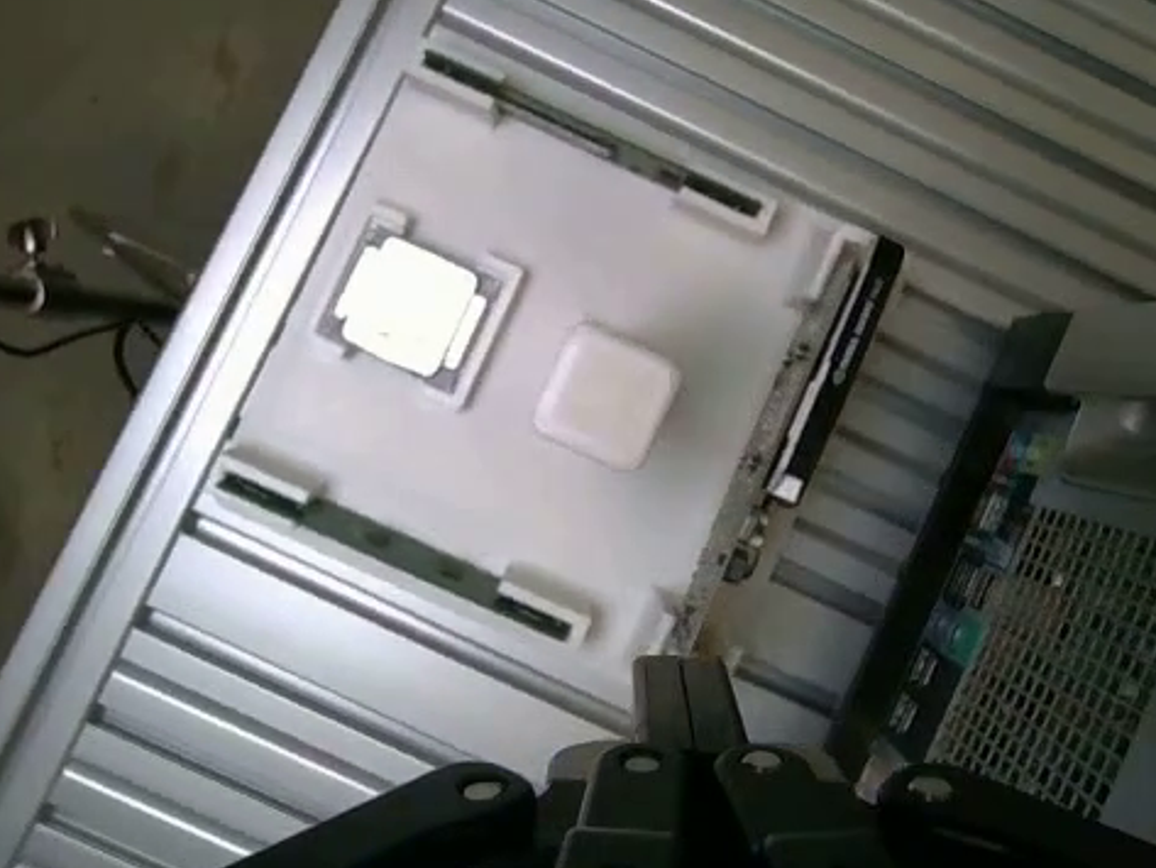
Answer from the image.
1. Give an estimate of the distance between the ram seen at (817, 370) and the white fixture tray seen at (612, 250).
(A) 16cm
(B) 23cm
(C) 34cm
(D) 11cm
D
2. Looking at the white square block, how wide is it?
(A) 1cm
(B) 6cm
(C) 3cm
C
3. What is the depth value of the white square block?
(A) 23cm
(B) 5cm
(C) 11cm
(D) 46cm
A
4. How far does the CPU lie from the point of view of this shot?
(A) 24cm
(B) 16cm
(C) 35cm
C
